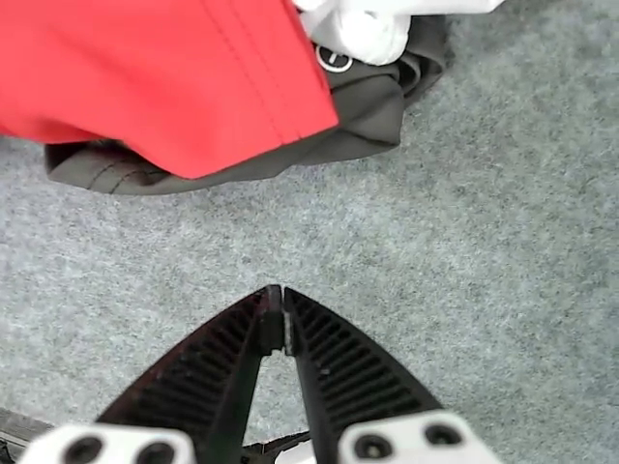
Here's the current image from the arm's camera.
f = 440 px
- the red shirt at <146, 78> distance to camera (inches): 4.6
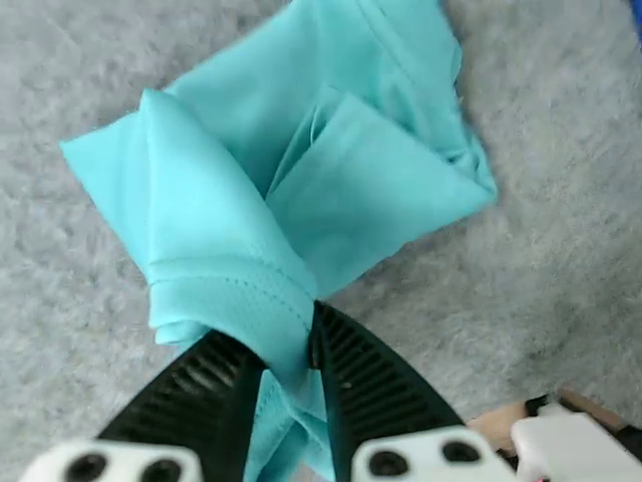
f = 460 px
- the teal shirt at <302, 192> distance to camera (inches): 8.3
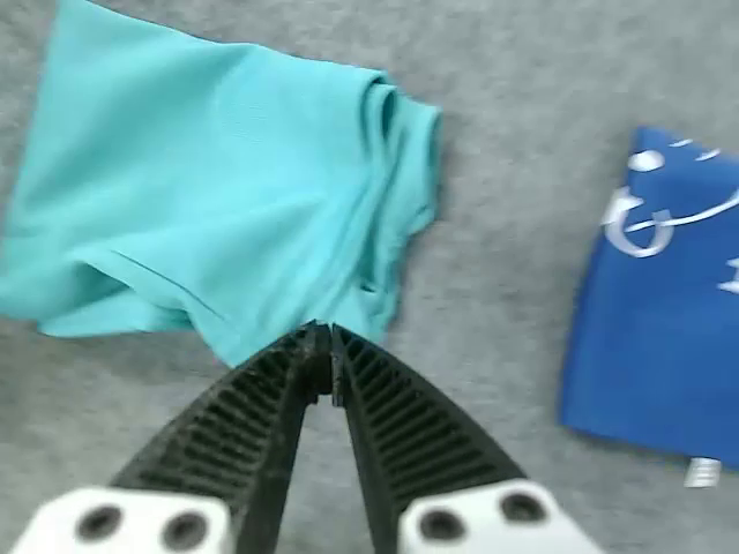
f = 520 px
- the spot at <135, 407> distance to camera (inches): 9.5
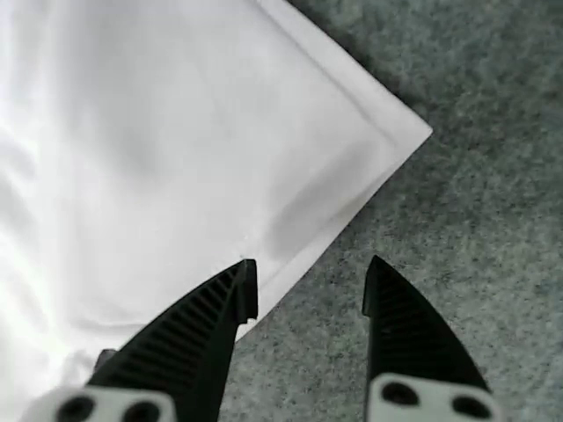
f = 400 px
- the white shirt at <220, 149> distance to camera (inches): 5.6
